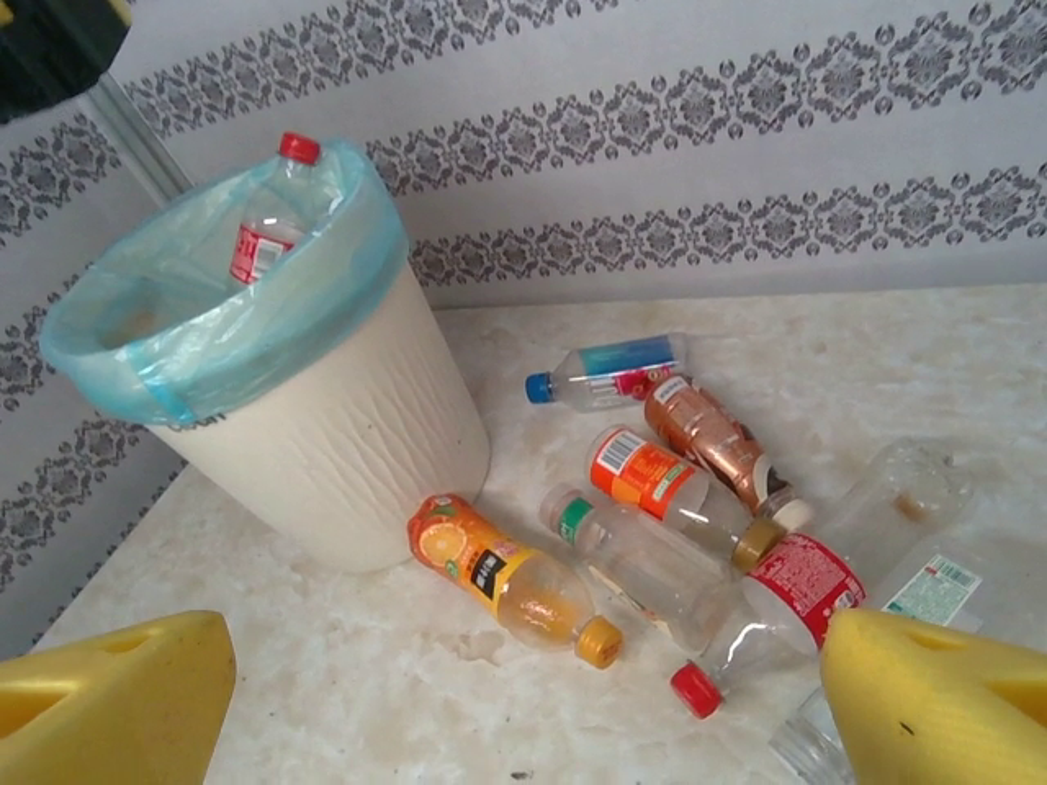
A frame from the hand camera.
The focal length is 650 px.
How far does the blue-capped bottle at <615, 375> extend at its longest? I need it in centimeters. Format: JSON
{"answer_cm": 15.4}
Confirm or deny: the orange juice bottle at <535, 596> is wider than 11 cm. Format: JSON
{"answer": false}
Ignore everything else; how wide is the blue-capped bottle at <615, 375>? I need it in centimeters. Format: JSON
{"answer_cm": 5.9}
What's the depth to the orange juice bottle at <535, 596>? I need it in centimeters. Format: JSON
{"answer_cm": 45.6}
Work out how far the blue-capped bottle at <615, 375> is from the camera's viewpoint. I need it in centimeters. Format: JSON
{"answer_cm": 60.2}
